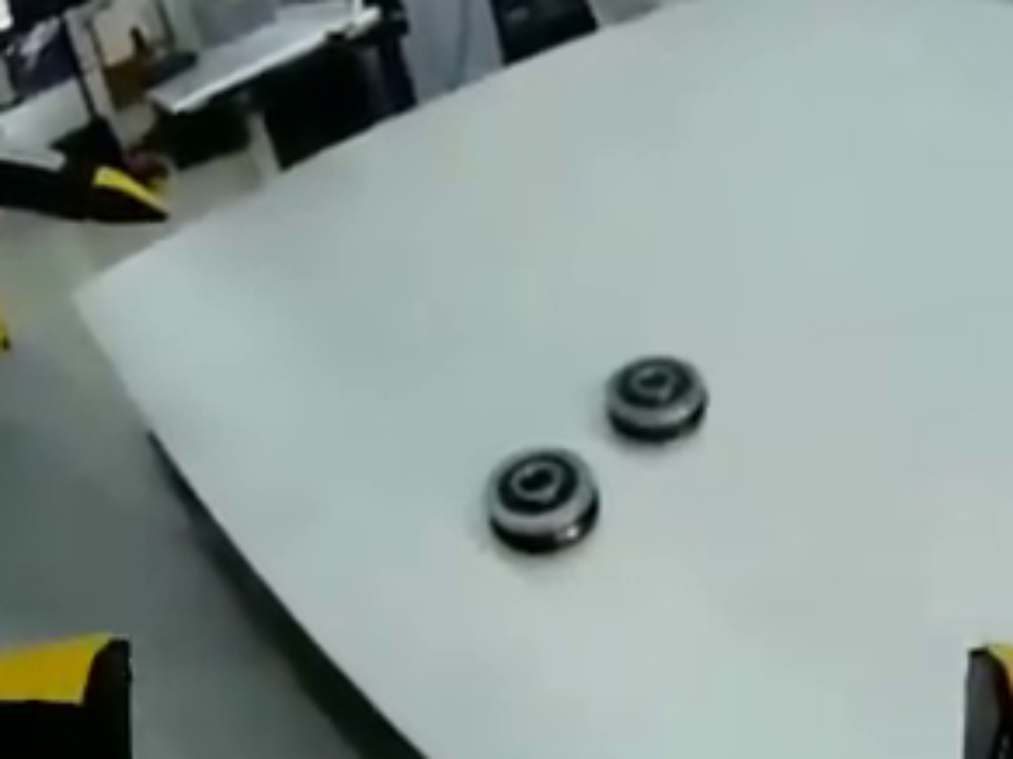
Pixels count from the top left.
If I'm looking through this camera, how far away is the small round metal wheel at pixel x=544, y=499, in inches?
10.3in
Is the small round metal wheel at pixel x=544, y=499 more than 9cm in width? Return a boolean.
False
